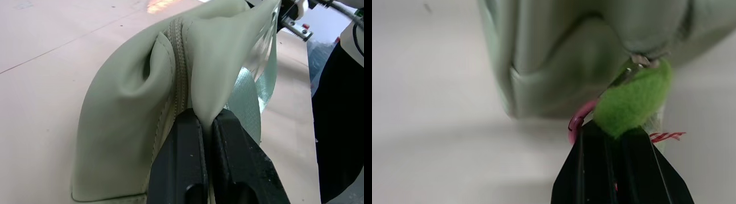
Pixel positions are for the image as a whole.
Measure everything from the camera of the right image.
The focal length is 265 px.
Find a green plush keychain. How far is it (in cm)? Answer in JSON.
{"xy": [633, 100], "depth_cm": 7.4}
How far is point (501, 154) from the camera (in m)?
0.136
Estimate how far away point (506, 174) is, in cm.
13.5
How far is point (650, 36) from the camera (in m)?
0.074
